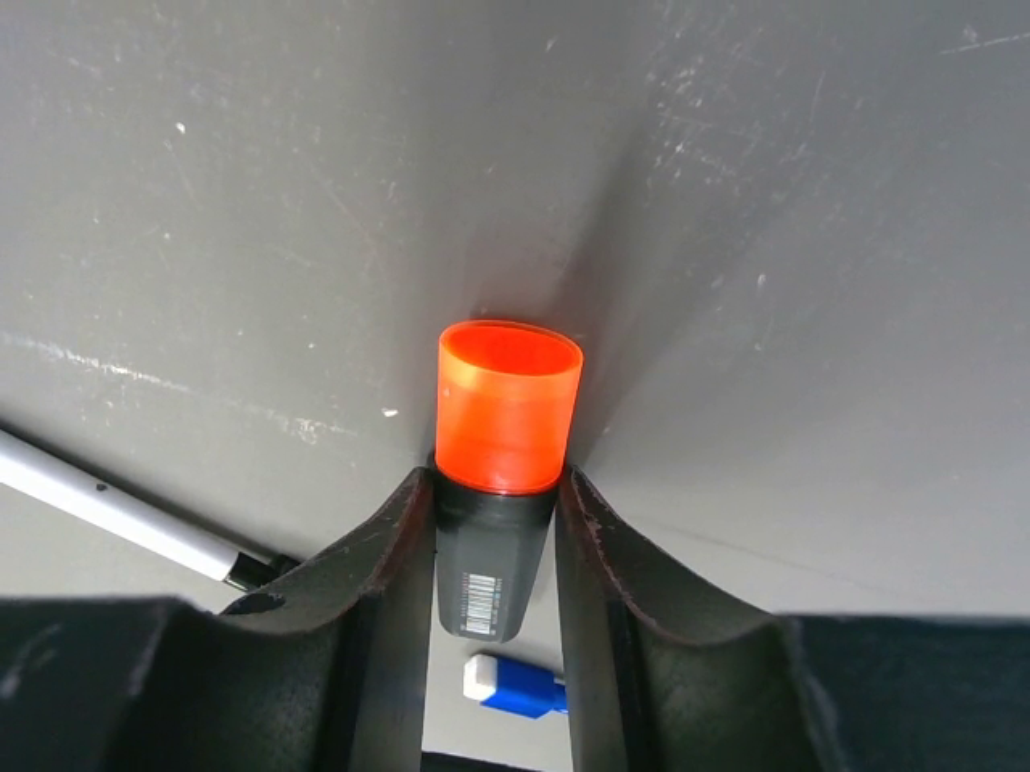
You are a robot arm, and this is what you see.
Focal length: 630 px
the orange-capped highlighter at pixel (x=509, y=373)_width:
25 millimeters
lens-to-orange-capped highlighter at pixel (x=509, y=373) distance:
111 millimeters
